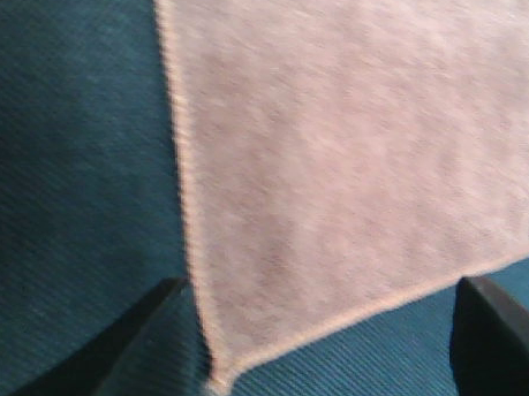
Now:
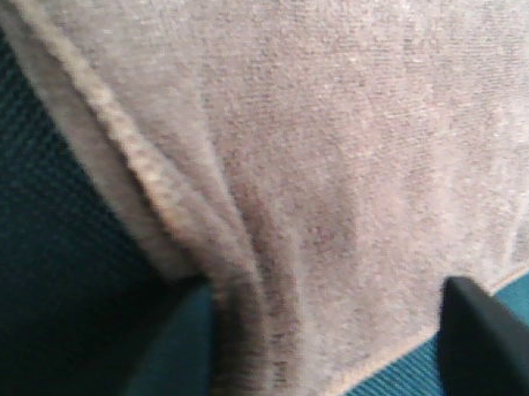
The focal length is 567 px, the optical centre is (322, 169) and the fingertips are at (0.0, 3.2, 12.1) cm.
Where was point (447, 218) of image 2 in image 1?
[472, 194]
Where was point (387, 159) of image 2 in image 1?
[425, 143]
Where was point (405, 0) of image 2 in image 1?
[437, 34]
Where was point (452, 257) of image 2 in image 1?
[476, 224]
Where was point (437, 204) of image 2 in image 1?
[464, 182]
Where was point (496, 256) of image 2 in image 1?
[515, 231]
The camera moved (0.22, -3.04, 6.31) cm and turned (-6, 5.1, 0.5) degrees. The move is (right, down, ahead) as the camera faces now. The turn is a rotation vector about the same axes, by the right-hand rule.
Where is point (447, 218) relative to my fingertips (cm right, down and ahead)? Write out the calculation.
In image 1: (472, 194)
Lens distortion: small
With the camera's turn undone = (472, 194) rotated by (6, -5.1, -0.5) degrees = (419, 134)
Parallax in y = 134 − 218 = -84 px
Pixels from centre = 134 − 169 = -35 px
Depth = (focal length × move down − pixels from centre × move ahead) ÷ parallax = (567 × (-3.04) − (-35) × 6.31) ÷ (-84) = (-1723.68 − (-220.85)) ÷ (-84) = -1502.83 ÷ (-84) = 17.9 cm
Right of the camera = (x − centre x) × depth ÷ focal length = (447 − 322) × 17.9 ÷ 567 = 3.9 cm
Down from the camera = (y − centre y) × depth ÷ focal length = (218 − 169) × 17.9 ÷ 567 = 1.5 cm
Offset = (right, down, depth) − fingertips = (3.9, 1.5, 17.9) − (0.0, 3.2, 12.1) = (3.9, -1.7, 5.8) cm
Between the fingers? no
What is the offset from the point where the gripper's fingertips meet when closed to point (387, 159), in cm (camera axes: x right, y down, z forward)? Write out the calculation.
In image 1: (425, 143)
Lens distortion: small
With the camera's turn undone = (425, 143) rotated by (6, -5.1, -0.5) degrees = (374, 83)
Parallax in y = 83 − 159 = -76 px
Pixels from centre = 83 − 169 = -86 px
Depth = (focal length × move down − pixels from centre × move ahead) ÷ parallax = (567 × (-3.04) − (-86) × 6.31) ÷ (-76) = (-1723.68 − (-542.66)) ÷ (-76) = -1181.02 ÷ (-76) = 15.5 cm
Right of the camera = (x − centre x) × depth ÷ focal length = (387 − 322) × 15.5 ÷ 567 = 1.8 cm
Down from the camera = (y − centre y) × depth ÷ focal length = (159 − 169) × 15.5 ÷ 567 = -0.3 cm
Offset = (right, down, depth) − fingertips = (1.8, -0.3, 15.5) − (0.0, 3.2, 12.1) = (1.8, -3.5, 3.4) cm
Between the fingers? no
